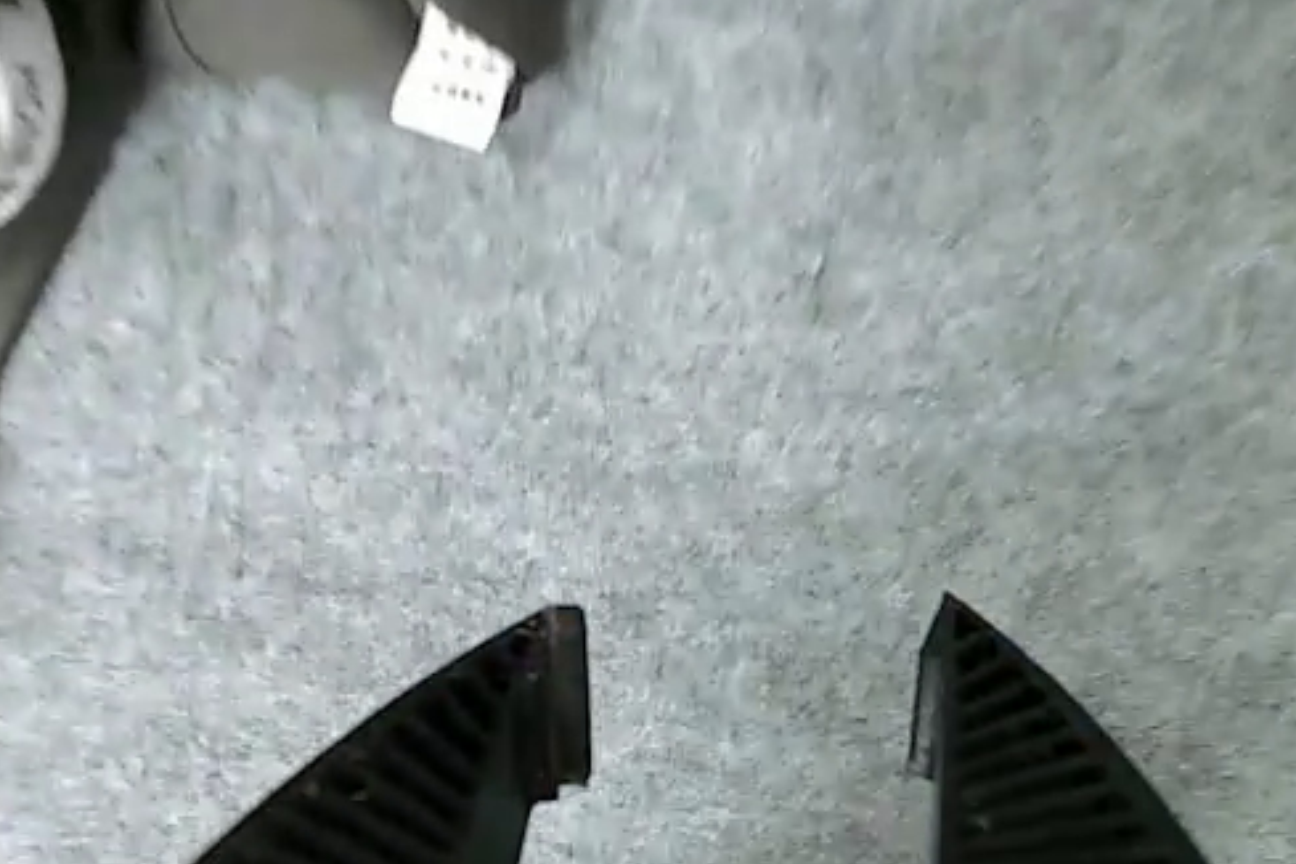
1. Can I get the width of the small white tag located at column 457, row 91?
14mm
